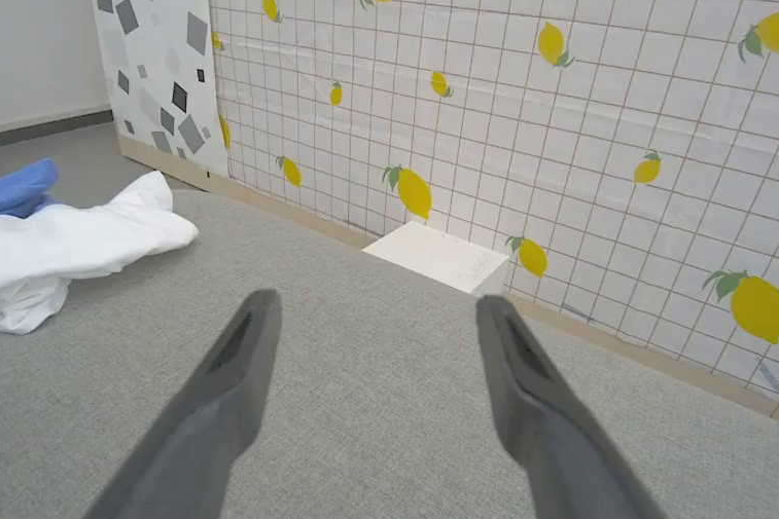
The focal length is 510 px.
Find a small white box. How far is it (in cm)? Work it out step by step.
Pixel: (466, 265)
Endpoints: (383, 236), (505, 280)
Apparent size = sqrt((505 - 383)**2 + (280 - 236)**2) = 130 px
Actual size ~ 24.5 cm
Distance from the camera = focal length * actual size / apparent size = 510 * 24.5 / 130 = 96.1 cm
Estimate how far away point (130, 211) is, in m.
0.437
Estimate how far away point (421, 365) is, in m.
0.342
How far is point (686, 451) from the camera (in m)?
0.292
